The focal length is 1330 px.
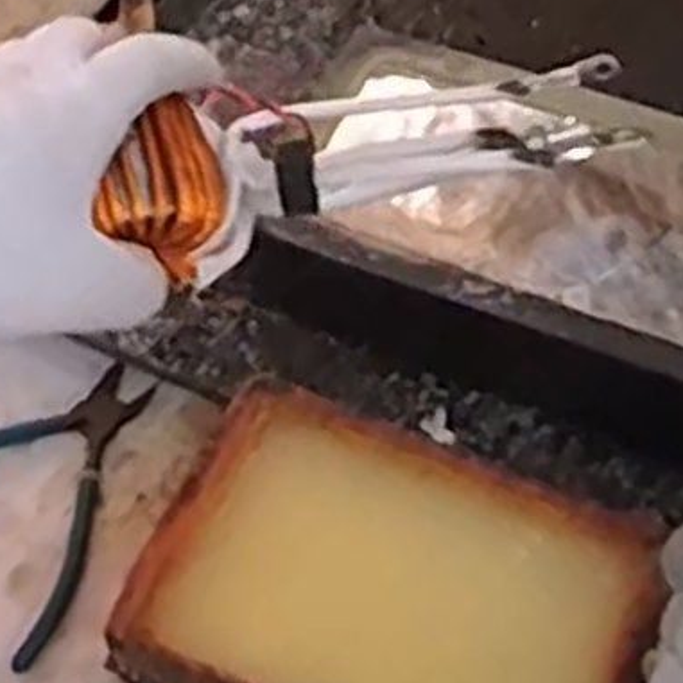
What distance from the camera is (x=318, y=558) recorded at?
0.571 m

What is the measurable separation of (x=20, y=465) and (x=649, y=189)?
1.088ft

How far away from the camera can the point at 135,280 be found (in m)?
0.425

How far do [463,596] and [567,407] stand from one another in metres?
0.131

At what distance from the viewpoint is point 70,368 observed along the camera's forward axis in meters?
0.686

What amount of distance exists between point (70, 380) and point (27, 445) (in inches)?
1.52

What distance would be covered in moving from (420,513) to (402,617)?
0.043 meters

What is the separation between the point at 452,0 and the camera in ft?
2.663

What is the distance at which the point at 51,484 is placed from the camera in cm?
65.6

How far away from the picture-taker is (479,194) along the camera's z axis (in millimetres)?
621

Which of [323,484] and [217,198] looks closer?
[217,198]

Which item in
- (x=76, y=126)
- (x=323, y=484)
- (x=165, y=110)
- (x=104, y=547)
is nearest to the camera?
(x=76, y=126)

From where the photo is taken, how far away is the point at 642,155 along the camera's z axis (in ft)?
2.060

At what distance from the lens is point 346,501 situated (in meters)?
0.577

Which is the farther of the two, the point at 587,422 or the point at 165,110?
the point at 587,422

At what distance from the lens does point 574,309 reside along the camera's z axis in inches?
23.03

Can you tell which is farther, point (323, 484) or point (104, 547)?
point (104, 547)

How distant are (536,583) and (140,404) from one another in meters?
0.234

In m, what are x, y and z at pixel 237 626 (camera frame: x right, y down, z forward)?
(-0.043, 0.118, 0.568)

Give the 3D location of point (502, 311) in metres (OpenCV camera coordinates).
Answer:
(0.071, -0.014, 0.585)

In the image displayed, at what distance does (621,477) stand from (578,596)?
10.3cm

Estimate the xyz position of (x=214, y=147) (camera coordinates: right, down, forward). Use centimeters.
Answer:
(-4.6, -7.0, 47.4)

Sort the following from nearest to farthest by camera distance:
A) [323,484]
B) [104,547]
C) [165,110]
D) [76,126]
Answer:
[76,126]
[165,110]
[323,484]
[104,547]
